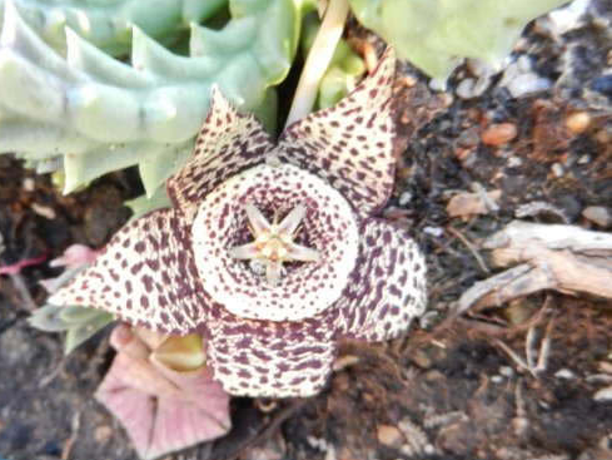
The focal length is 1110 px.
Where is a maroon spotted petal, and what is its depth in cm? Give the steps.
Pixel: (351, 142)
Edges: (334, 187), (388, 48)
Size in pixels = sqrt((388 - 334)^2 + (187 - 48)^2) = 149 px
Real size: about 2.3 cm
Distance from the camera = focal length * real size / size in pixels = 1110 * 2.3 / 149 = 17.1 cm
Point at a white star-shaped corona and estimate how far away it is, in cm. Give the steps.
Pixel: (274, 242)
Edges: (232, 248), (319, 253)
Size in pixels = sqrt((319 - 232)^2 + (253 - 248)^2) = 87 px
Real size: about 1.4 cm
Distance from the camera = focal length * real size / size in pixels = 1110 * 1.4 / 87 = 17.9 cm
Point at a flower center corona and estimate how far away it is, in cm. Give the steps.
Pixel: (274, 243)
Edges: (192, 241), (358, 246)
Size in pixels = sqrt((358 - 192)^2 + (246 - 241)^2) = 166 px
Real size: about 2.7 cm
Distance from the camera = focal length * real size / size in pixels = 1110 * 2.7 / 166 = 18.1 cm
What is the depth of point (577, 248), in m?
0.179
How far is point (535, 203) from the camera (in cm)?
18.8
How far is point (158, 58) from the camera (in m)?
0.153
